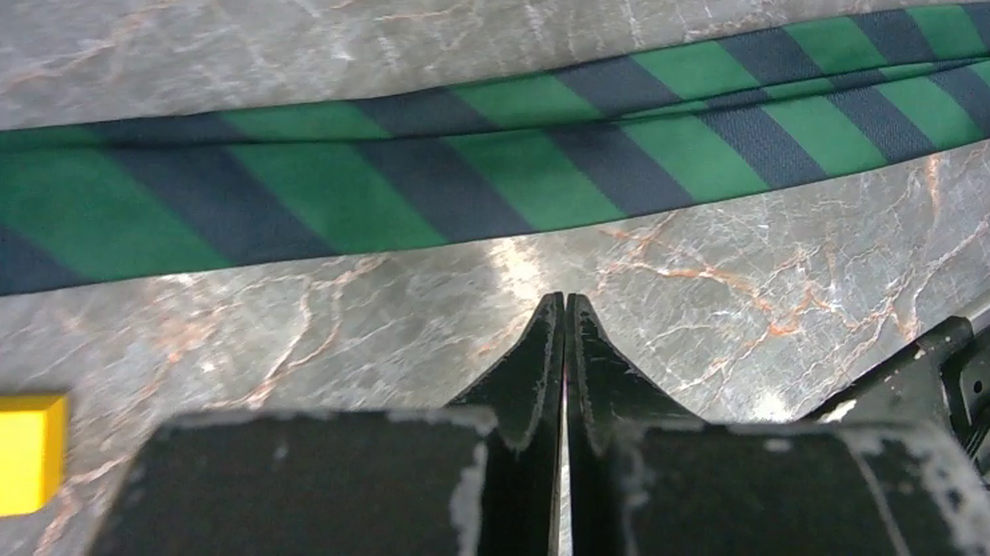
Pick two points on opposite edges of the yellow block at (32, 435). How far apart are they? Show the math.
True span ≈ 2.7 cm
Endpoints: (32, 395), (32, 511)
Span in pixels = 511 - 395 = 116 px
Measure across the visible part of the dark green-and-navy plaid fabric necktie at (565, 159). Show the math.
True span ≈ 5.1 cm
Endpoints: (553, 71), (575, 225)
Span in pixels = √((575 - 553)² + (225 - 71)²) = 156 px
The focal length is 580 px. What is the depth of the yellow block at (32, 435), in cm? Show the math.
Depth = focal length × true span / span in pixels = 580 × 2.7 / 116 = 13.5 cm
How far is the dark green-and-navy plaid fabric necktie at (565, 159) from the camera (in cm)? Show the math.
Depth = focal length × true span / span in pixels = 580 × 5.1 / 156 = 19.0 cm
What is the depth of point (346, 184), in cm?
16.4
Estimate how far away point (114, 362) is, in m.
0.15
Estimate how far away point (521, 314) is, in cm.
19.3
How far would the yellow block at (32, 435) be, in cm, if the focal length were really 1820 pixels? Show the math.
Depth = focal length × true span / span in pixels = 1820 × 2.7 / 116 = 42.4 cm
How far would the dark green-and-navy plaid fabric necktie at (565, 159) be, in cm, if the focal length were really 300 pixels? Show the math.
Depth = focal length × true span / span in pixels = 300 × 5.1 / 156 = 9.8 cm
